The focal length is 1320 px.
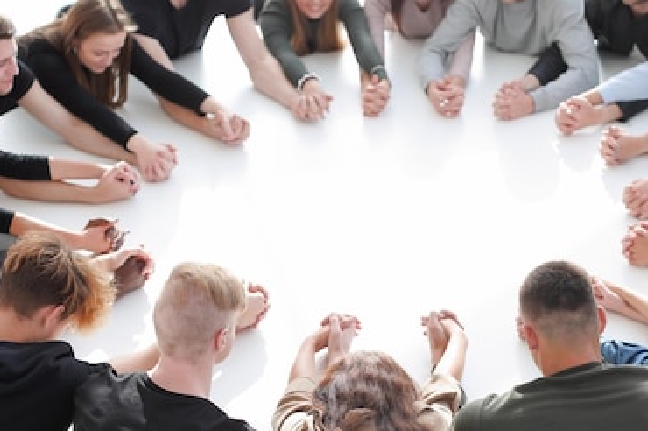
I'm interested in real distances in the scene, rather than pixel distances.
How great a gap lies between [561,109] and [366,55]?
2.33ft

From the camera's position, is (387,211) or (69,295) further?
(387,211)

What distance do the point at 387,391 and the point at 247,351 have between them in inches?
27.9

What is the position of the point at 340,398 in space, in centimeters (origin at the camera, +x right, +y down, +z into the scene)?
(3, 37, 263)

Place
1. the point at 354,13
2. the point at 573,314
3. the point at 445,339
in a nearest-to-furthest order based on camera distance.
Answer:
the point at 573,314 < the point at 445,339 < the point at 354,13

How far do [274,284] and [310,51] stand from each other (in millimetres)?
1441

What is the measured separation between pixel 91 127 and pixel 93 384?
159 centimetres

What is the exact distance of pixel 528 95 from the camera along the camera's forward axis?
14.1 ft

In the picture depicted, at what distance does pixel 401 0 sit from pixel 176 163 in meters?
1.14

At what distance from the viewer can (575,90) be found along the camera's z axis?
4.39m

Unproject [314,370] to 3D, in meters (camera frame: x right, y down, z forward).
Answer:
(-0.02, 0.36, 3.10)

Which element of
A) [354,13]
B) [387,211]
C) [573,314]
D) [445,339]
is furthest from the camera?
[354,13]

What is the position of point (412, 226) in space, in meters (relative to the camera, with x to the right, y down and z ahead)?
(0.25, 0.03, 3.75)

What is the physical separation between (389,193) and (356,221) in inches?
7.2

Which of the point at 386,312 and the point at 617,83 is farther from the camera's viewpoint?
the point at 617,83

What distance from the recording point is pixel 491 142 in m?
4.18

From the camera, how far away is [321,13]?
4611 millimetres

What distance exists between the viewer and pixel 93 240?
3.62m

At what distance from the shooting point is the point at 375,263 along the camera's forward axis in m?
3.59

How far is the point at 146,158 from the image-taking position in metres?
4.02

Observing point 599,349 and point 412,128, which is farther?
point 412,128

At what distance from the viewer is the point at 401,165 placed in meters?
4.06

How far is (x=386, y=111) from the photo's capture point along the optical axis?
14.4ft
